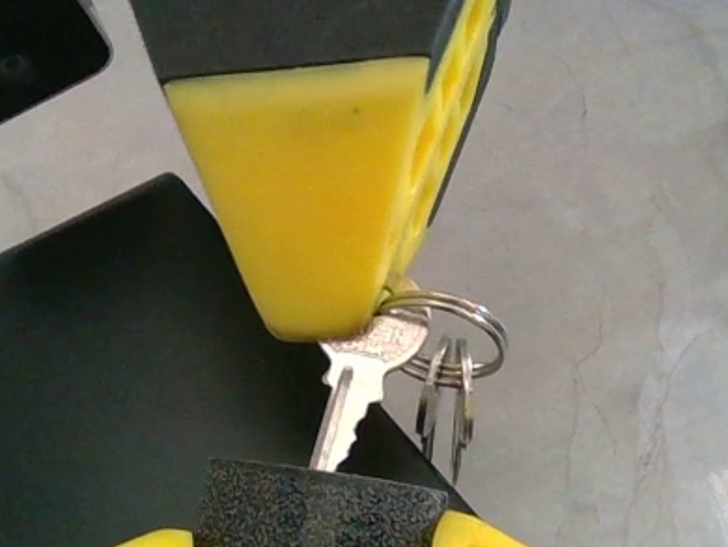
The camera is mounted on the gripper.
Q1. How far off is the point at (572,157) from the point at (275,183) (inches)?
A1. 13.5 inches.

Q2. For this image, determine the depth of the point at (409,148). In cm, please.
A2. 9.2 centimeters.

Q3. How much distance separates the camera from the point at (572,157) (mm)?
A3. 409 millimeters.

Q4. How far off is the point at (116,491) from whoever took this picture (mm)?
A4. 107 millimeters.

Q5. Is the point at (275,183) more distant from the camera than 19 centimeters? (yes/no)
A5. No.

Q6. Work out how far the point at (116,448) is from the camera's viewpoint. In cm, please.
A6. 11.1 centimeters.

